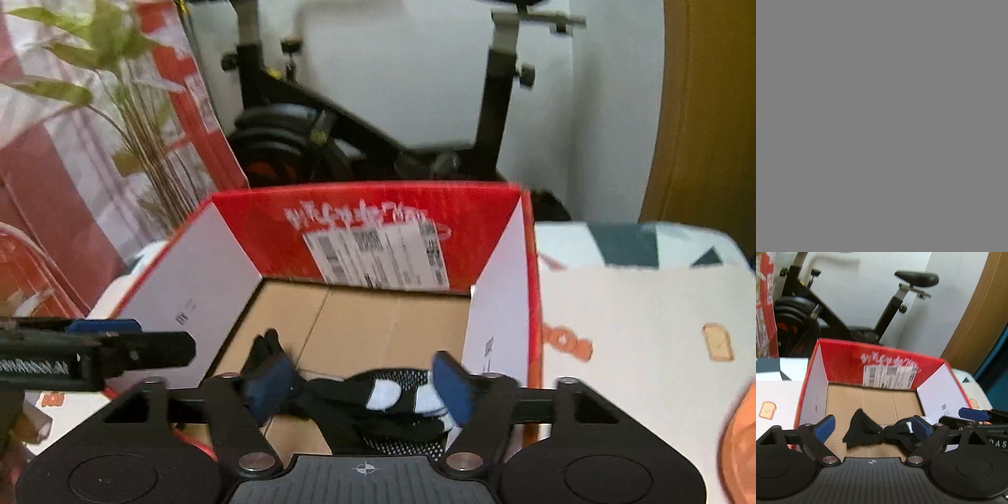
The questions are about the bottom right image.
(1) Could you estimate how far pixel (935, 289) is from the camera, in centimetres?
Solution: 76.6cm
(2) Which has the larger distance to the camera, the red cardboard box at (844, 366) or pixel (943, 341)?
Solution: Pixel (943, 341)
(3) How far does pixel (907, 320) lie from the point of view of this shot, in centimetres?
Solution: 111.7cm
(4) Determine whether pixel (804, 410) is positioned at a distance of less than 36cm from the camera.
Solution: Yes
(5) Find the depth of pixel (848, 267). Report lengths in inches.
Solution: 29.0in
